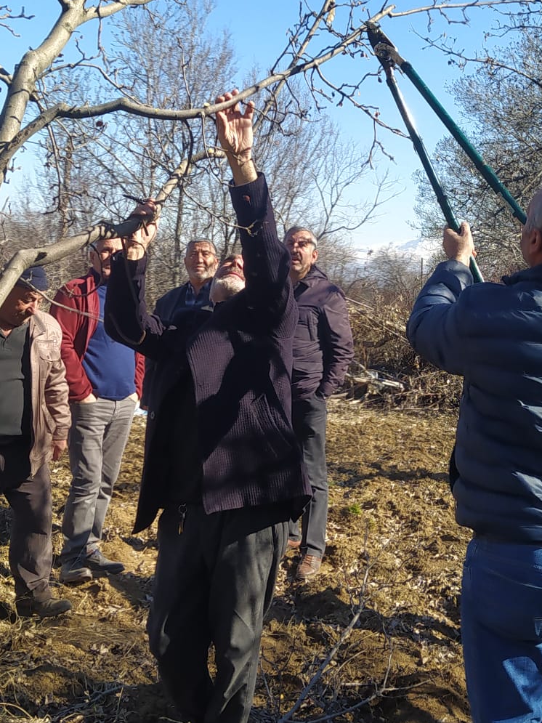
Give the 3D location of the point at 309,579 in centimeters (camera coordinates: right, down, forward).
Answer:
(24, 136, 565)

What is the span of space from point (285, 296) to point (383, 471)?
19.4 ft

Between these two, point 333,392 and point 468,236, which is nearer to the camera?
point 468,236

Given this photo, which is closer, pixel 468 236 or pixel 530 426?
pixel 530 426

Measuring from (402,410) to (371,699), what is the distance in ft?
28.7

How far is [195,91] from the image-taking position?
13.1m

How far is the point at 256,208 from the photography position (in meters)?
2.90

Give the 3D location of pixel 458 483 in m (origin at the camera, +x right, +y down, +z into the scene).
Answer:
(0.57, 0.37, 2.71)

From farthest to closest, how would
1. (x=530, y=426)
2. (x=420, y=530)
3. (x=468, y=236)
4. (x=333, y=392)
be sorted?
1. (x=420, y=530)
2. (x=333, y=392)
3. (x=468, y=236)
4. (x=530, y=426)

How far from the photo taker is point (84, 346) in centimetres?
570

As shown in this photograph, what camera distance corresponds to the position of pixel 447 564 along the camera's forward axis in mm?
6161

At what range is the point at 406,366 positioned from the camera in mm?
13954

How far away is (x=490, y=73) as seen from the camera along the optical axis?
6.63 m

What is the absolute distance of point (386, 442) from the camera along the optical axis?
1042 cm

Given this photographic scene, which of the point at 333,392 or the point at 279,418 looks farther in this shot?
the point at 333,392

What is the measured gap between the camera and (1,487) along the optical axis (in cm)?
490

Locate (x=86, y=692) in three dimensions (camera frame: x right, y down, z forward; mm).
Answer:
(-835, 1487, 4105)

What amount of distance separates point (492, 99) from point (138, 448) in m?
6.71

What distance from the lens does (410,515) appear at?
7339mm

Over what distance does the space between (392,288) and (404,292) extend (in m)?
0.96

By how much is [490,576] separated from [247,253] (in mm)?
1304

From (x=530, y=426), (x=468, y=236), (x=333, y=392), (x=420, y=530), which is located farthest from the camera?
(x=420, y=530)

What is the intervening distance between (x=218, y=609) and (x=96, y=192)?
1.76 metres
